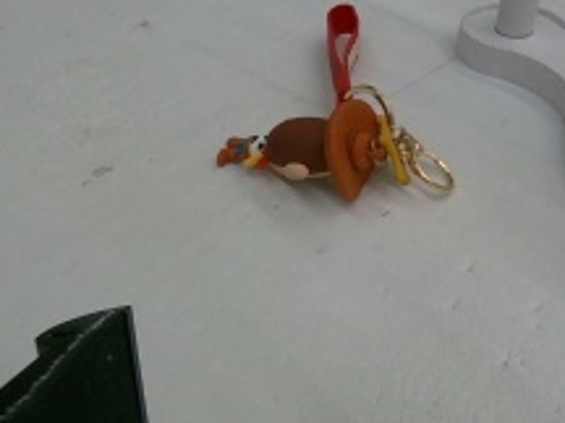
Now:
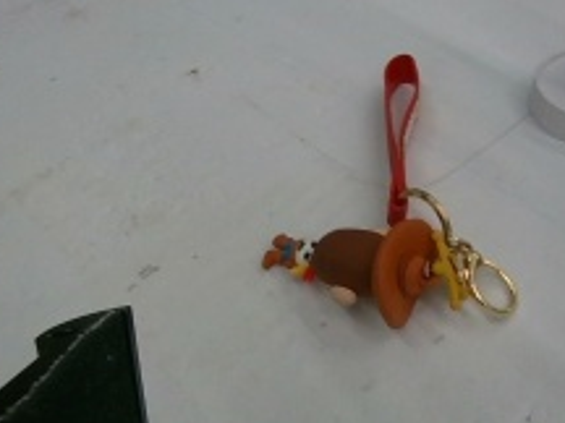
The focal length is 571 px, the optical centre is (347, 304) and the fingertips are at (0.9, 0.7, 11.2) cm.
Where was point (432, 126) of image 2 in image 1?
[371, 64]
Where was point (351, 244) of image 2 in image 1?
[302, 128]
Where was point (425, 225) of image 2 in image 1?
[369, 108]
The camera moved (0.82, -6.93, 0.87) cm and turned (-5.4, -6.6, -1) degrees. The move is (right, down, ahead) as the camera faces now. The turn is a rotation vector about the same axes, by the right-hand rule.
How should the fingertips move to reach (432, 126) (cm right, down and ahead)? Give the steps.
In image 1: (371, 64)
Lens distortion: small
Corrected for the turn = (371, 64) rotated by (5.4, 6.6, 1) degrees = (445, -5)
Parallax in y = -5 - 126 = -131 px
Pixels from centre = -5 - 304 = -309 px
Depth = (focal length * move down - pixels from centre * move ahead) / parallax = (571 * (-6.93) - (-309) * 0.87) / (-131) = (-3957.03 - (-268.83)) / (-131) = -3688.2 / (-131) = 28.2 cm
Right of the camera = (x - centre x) * depth / focal length = (432 - 347) * 28.2 / 571 = 4.2 cm
Down from the camera = (y - centre y) * depth / focal length = (126 - 304) * 28.2 / 571 = -8.8 cm
From the fingertips = (right, down, depth) - fingertips = (4.2, -8.8, 28.2) - (0.9, 0.7, 11.2) = (3.3, -9.5, 17.0) cm
Between the fingers? no
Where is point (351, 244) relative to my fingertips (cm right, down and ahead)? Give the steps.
In image 1: (302, 128)
Lens distortion: small
Corrected for the turn = (302, 128) rotated by (5.4, 6.6, 1) degrees = (371, 67)
Parallax in y = 67 - 244 = -177 px
Pixels from centre = 67 - 304 = -237 px
Depth = (focal length * move down - pixels from centre * move ahead) / parallax = (571 * (-6.93) - (-237) * 0.87) / (-177) = (-3957.03 - (-206.19)) / (-177) = -3750.84 / (-177) = 21.2 cm
Right of the camera = (x - centre x) * depth / focal length = (351 - 347) * 21.2 / 571 = 0.1 cm
Down from the camera = (y - centre y) * depth / focal length = (244 - 304) * 21.2 / 571 = -2.2 cm
From the fingertips = (right, down, depth) - fingertips = (0.1, -2.2, 21.2) - (0.9, 0.7, 11.2) = (-0.8, -2.9, 10.0) cm
Between the fingers? no
